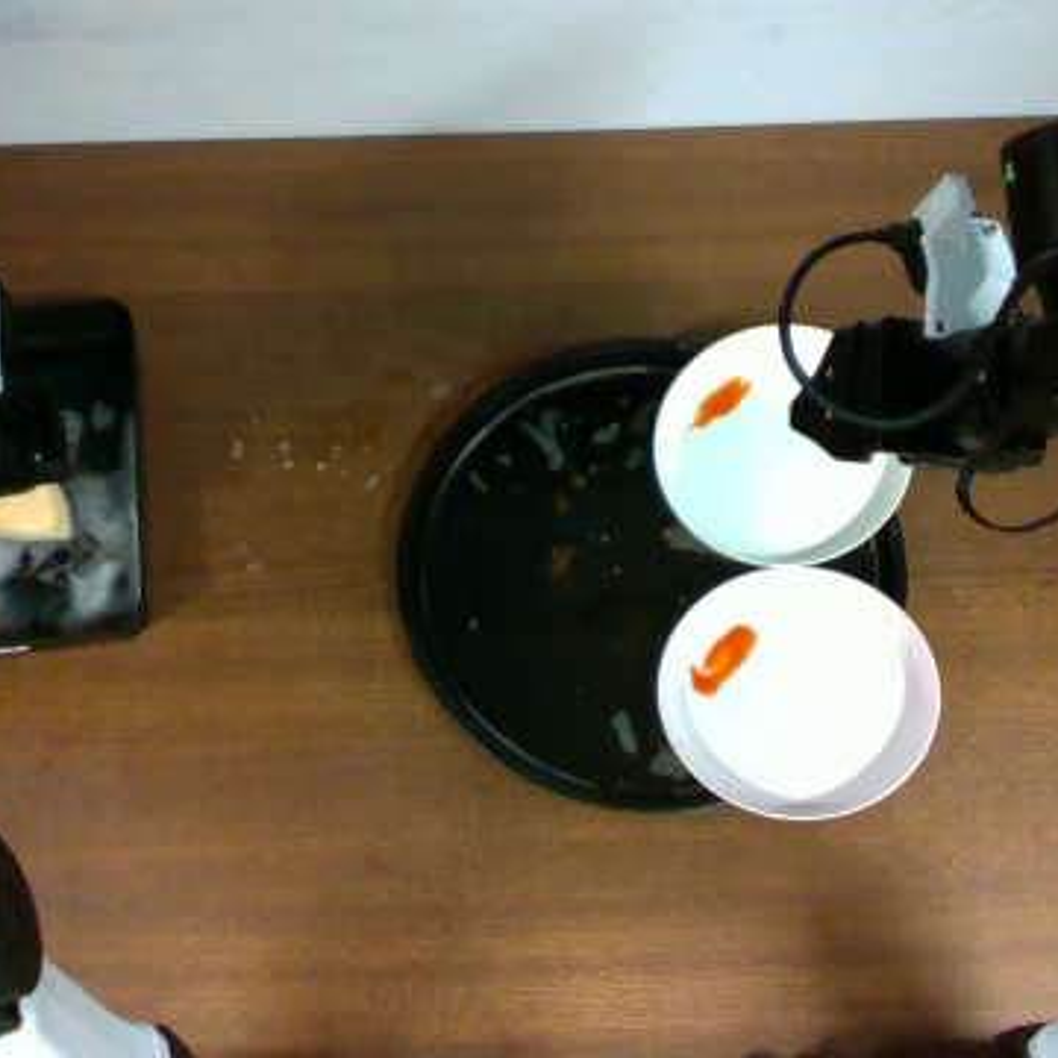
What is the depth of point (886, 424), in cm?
62.6
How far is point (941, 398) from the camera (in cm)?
62.6
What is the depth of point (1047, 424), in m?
0.586
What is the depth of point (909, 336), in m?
0.636
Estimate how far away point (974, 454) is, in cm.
64.9
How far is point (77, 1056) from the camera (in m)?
0.586
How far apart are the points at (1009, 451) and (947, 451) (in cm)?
4.0
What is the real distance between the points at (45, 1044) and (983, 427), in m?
0.485
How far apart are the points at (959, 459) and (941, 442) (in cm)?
1.9
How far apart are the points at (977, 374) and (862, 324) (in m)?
0.068
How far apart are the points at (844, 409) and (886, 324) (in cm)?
4.6
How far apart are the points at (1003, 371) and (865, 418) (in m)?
0.081
